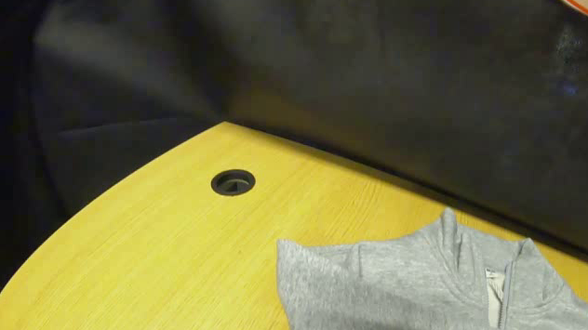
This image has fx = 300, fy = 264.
pixel 582,185 z-depth	21.4 cm
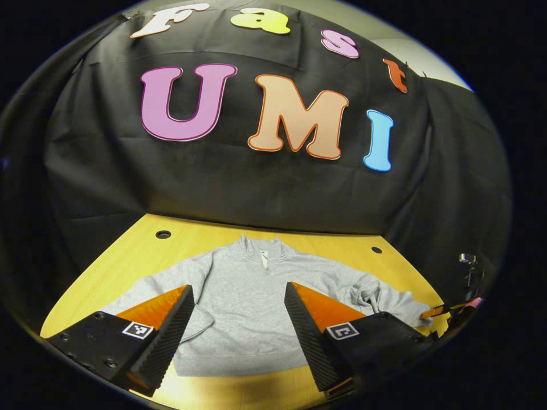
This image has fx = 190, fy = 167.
pixel 388,189 z-depth	64.7 cm
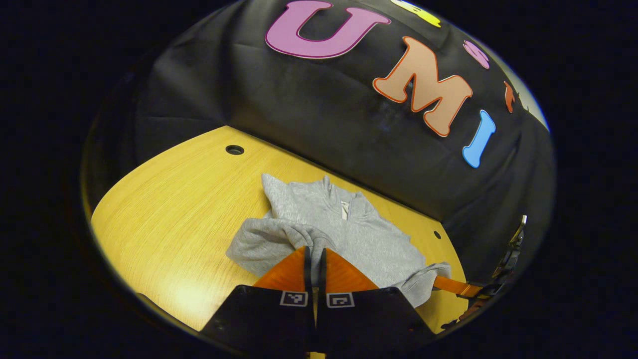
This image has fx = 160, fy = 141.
pixel 231,133 z-depth	44.7 cm
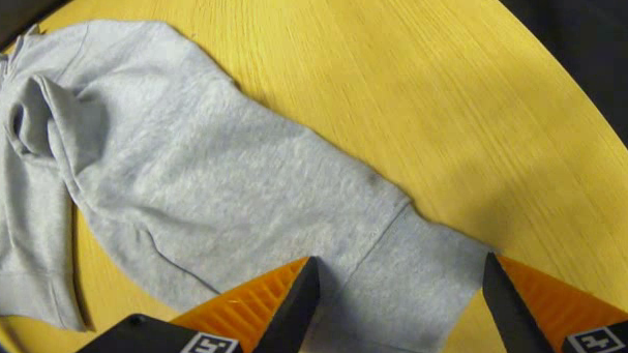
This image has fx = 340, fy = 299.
pixel 319,69 z-depth	22.5 cm
